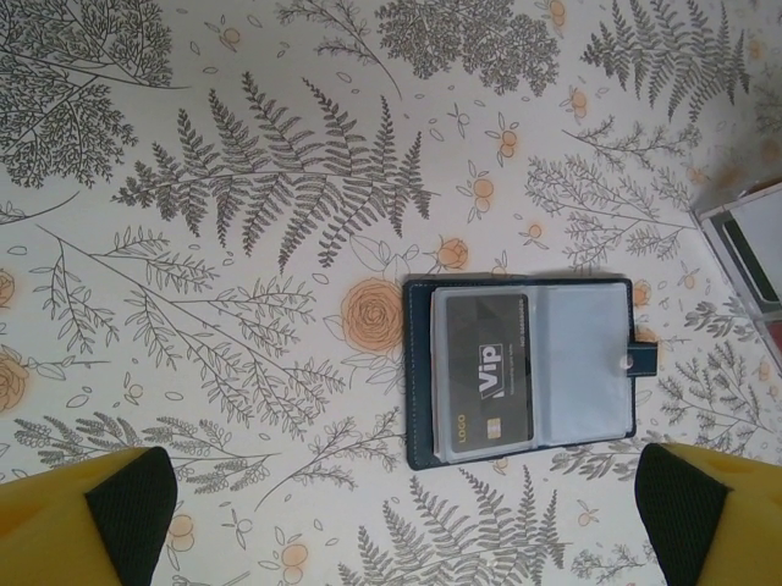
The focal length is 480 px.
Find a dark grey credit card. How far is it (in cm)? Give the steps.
Pixel: (490, 377)
Edges: (486, 295), (493, 445)
Apparent size = √((493 - 486)² + (445 - 295)²) = 150 px
Physical size ≈ 8.4 cm
Depth = focal length × physical size / apparent size = 480 × 8.4 / 150 = 26.9 cm
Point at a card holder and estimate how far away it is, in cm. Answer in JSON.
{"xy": [582, 412], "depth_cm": 28.2}
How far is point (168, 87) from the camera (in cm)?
22.7
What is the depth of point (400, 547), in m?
0.258
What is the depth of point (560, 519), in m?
0.293
